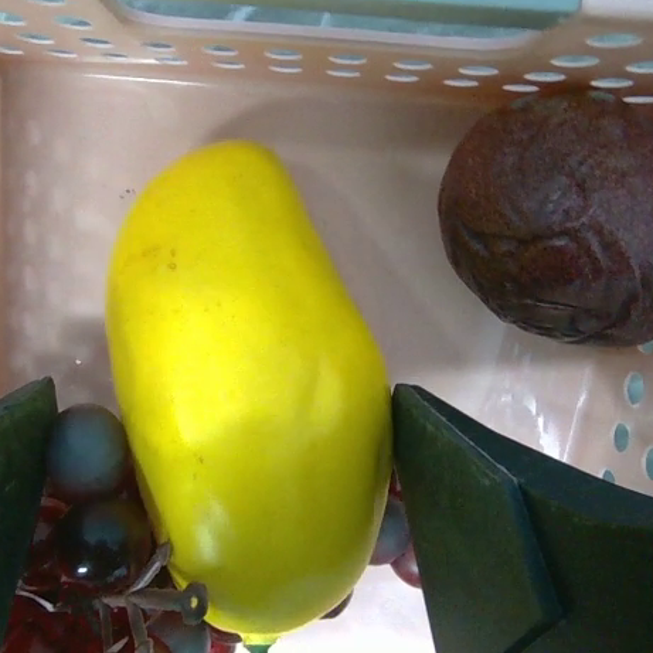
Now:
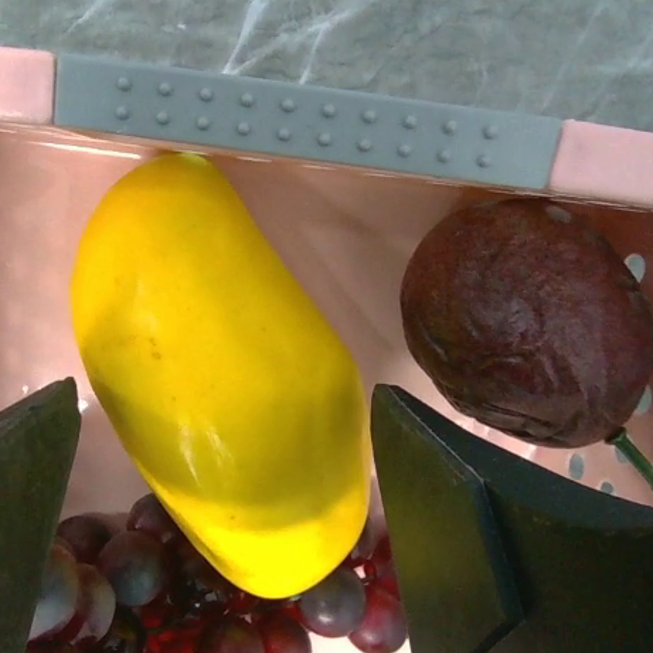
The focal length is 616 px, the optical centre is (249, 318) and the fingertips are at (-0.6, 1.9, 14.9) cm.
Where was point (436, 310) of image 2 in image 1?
[474, 203]
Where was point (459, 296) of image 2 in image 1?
[497, 183]
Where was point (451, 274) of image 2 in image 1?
[488, 164]
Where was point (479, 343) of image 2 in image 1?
[520, 228]
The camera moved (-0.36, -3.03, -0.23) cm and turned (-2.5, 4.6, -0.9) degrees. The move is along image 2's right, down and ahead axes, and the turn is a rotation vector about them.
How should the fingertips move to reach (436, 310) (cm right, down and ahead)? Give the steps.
Same point in image 1: (474, 203)
Lens distortion: small
Corrected for the turn = (474, 203) rotated by (2.5, -4.6, 0.9) degrees = (423, 181)
Disparity in y = 181 - 310 = -129 px
Pixels from centre = 181 - 318 = -137 px
Depth = (focal length * move down - pixels from centre * move ahead) / disparity = (616 * (-3.03) - (-137) * (-0.23)) / (-129) = (-1866.48 - 31.51) / (-129) = -1897.99 / (-129) = 14.7 cm
Right of the camera = (x - centre x) * depth / focal length = (436 - 249) * 14.7 / 616 = 4.5 cm
Down from the camera = (y - centre y) * depth / focal length = (310 - 318) * 14.7 / 616 = -0.2 cm
From the fingertips = (right, down, depth) - fingertips = (4.5, -0.2, 14.7) - (-0.6, 1.9, 14.9) = (5.1, -2.1, -0.2) cm
If I closed now, would that point be between the fingertips? no
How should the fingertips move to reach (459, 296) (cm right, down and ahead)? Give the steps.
Same point in image 1: (497, 183)
Lens distortion: small
Corrected for the turn = (497, 183) rotated by (2.5, -4.6, 0.9) degrees = (446, 162)
Disparity in y = 162 - 296 = -134 px
Pixels from centre = 162 - 318 = -156 px
Depth = (focal length * move down - pixels from centre * move ahead) / disparity = (616 * (-3.03) - (-156) * (-0.23)) / (-134) = (-1866.48 - 35.88) / (-134) = -1902.36 / (-134) = 14.2 cm
Right of the camera = (x - centre x) * depth / focal length = (459 - 249) * 14.2 / 616 = 4.8 cm
Down from the camera = (y - centre y) * depth / focal length = (296 - 318) * 14.2 / 616 = -0.5 cm
From the fingertips = (right, down, depth) - fingertips = (4.8, -0.5, 14.2) - (-0.6, 1.9, 14.9) = (5.4, -2.4, -0.7) cm
If I closed now, would that point be between the fingertips? no
